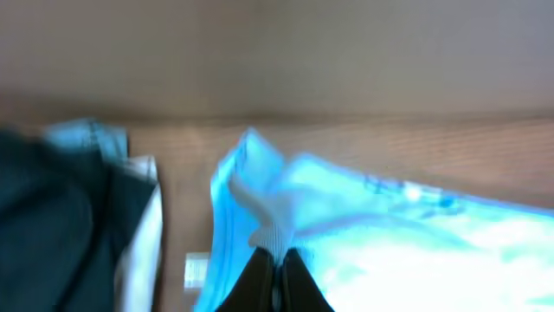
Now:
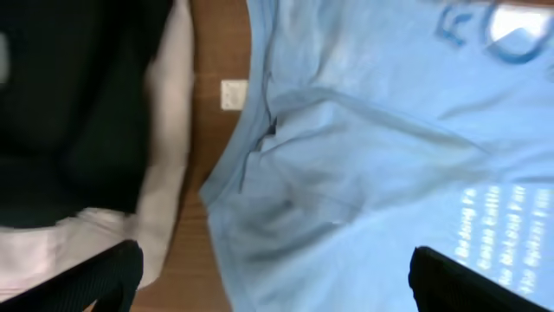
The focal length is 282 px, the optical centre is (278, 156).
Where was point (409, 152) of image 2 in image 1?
out of view
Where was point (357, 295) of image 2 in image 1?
out of view
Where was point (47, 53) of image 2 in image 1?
[33, 280]
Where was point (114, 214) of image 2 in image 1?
out of view
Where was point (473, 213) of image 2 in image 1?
out of view
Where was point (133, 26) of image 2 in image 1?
[112, 236]
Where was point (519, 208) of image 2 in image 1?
out of view
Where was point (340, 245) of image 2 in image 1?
out of view
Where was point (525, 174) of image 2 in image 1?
out of view
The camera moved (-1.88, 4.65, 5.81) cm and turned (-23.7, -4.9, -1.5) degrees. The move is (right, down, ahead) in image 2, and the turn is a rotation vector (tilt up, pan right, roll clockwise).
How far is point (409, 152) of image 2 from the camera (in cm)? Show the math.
In image 1: out of view, so can't triangulate
Estimated depth: about 25.4 cm
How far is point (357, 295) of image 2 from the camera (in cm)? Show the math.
In image 1: out of view, so can't triangulate
Estimated depth: about 26.9 cm
